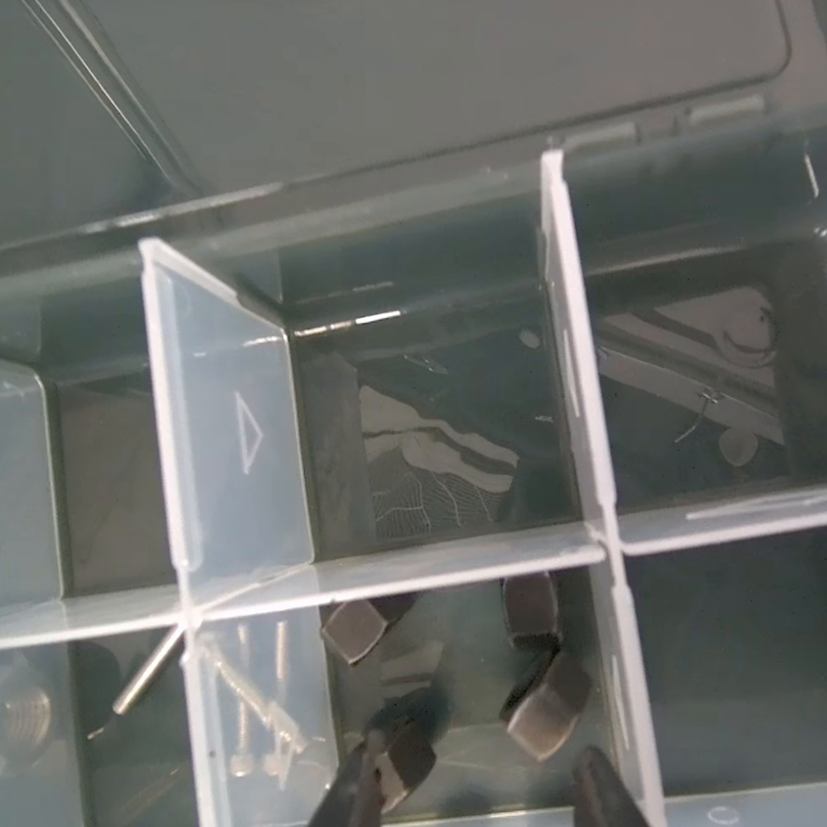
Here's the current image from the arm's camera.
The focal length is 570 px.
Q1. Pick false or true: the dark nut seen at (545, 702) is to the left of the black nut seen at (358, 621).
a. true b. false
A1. b.

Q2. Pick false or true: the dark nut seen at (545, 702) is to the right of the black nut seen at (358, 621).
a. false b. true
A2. b.

